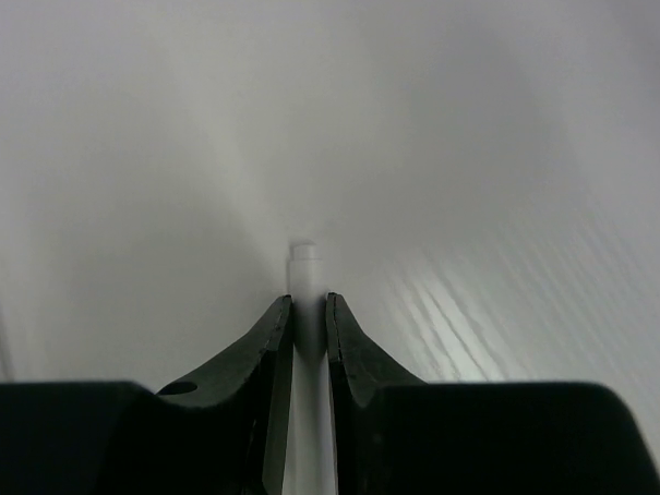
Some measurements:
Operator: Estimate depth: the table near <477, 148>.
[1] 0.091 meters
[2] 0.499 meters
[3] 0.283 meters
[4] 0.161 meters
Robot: [4] 0.161 meters
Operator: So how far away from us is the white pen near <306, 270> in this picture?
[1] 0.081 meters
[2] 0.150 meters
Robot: [2] 0.150 meters
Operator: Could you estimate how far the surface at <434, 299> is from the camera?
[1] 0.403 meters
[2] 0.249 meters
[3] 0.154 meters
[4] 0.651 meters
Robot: [3] 0.154 meters
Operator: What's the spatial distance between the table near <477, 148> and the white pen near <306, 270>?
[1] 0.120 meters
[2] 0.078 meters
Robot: [2] 0.078 meters
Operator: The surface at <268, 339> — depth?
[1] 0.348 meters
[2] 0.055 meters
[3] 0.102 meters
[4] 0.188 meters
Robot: [3] 0.102 meters
